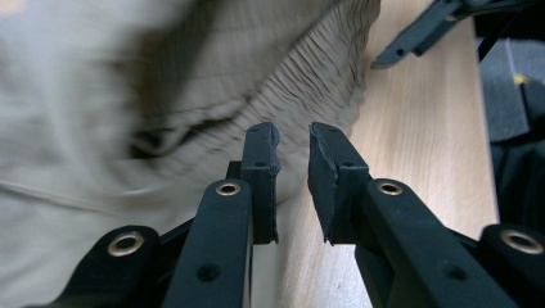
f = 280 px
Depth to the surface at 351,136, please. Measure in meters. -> Around 0.173 m
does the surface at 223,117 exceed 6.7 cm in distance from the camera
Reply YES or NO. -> YES
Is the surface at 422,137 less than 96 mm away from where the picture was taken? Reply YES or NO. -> NO
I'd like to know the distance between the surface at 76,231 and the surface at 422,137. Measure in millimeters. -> Around 189 mm
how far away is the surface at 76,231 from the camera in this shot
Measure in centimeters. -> Around 11.3 cm
